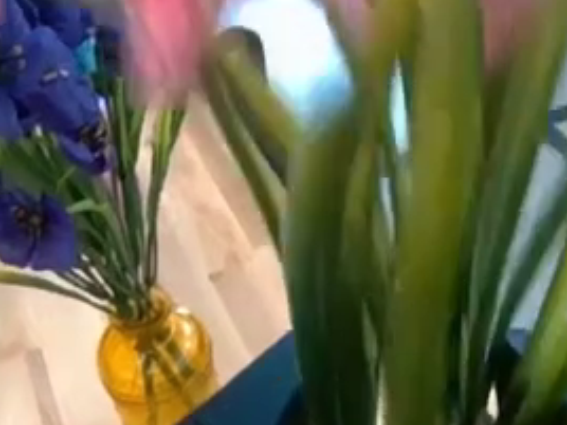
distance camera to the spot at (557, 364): 7.8 centimeters
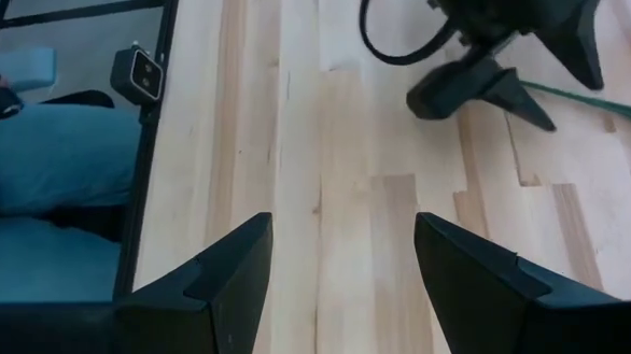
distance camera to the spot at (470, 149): 31.9 centimeters
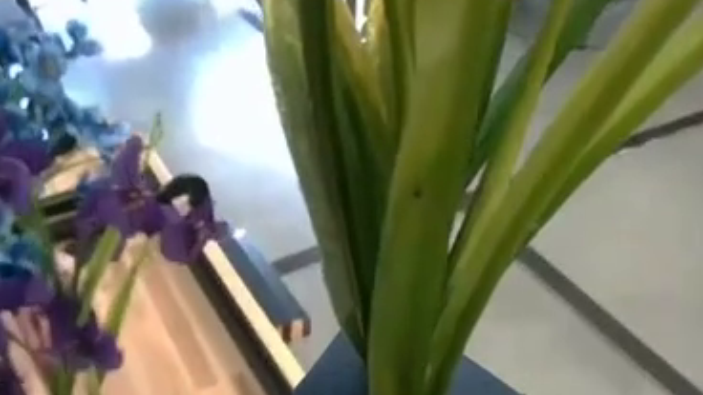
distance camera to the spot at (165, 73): 293.9 centimeters
